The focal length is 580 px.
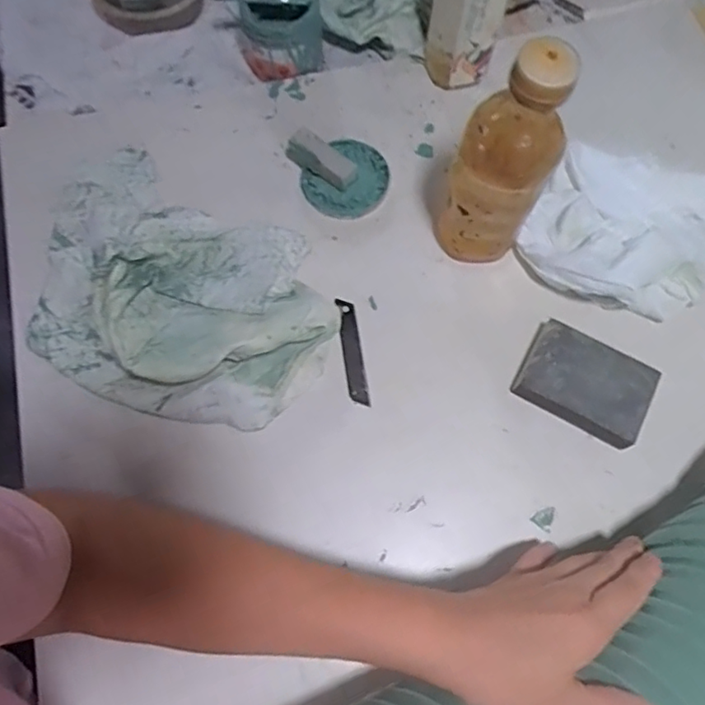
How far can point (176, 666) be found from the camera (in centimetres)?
41.9

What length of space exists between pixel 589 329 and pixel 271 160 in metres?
0.349

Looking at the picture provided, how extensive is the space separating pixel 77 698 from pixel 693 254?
60.8 cm

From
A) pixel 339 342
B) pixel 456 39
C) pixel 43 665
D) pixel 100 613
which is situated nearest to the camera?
pixel 100 613

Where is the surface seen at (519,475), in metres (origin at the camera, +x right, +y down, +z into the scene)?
(0.135, 0.100, 0.470)

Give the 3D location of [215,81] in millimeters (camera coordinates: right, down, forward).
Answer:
(-161, -318, 681)

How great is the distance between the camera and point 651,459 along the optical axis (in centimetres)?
47.2

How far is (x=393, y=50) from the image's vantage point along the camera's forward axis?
628 mm

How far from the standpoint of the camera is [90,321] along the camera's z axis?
0.509 meters

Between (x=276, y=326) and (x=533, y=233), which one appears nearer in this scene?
(x=276, y=326)

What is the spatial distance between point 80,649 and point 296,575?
198 millimetres

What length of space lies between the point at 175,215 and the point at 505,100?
29.6 cm

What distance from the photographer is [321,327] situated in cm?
48.7

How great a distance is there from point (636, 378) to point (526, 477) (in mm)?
121

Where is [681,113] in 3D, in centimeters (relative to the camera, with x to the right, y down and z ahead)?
(33.7, -24.5, 59.3)

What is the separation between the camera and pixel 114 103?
27.05 inches

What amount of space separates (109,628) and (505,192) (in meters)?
0.383

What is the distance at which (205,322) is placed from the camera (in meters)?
0.491

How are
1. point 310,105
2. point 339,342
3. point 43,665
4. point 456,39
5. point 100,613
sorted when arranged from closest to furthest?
point 100,613
point 43,665
point 339,342
point 456,39
point 310,105

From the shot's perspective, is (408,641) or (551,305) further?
(551,305)

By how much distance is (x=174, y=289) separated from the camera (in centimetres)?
50.9

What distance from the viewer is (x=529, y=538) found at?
450mm

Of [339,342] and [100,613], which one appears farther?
[339,342]
